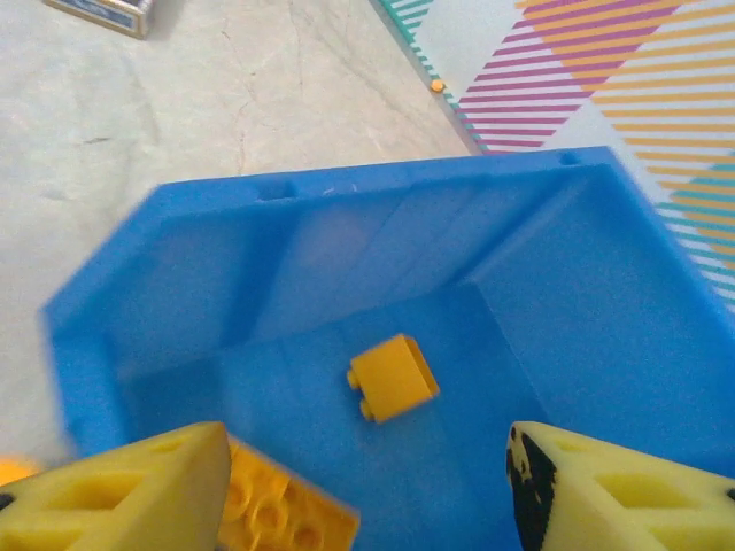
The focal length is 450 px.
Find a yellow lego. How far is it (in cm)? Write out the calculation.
Location: (393, 377)
Endpoints: (362, 393), (425, 362)
Span in the image = sqrt((425 - 362)^2 + (393 - 362)^2) = 70 px
Actual span: about 3.3 cm
Depth = focal length * actual span / span in the image = 450 * 3.3 / 70 = 21.2 cm
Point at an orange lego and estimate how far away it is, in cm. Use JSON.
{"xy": [281, 505], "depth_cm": 16.8}
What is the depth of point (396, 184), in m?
0.15
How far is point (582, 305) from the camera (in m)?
0.23
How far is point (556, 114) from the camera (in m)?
0.34
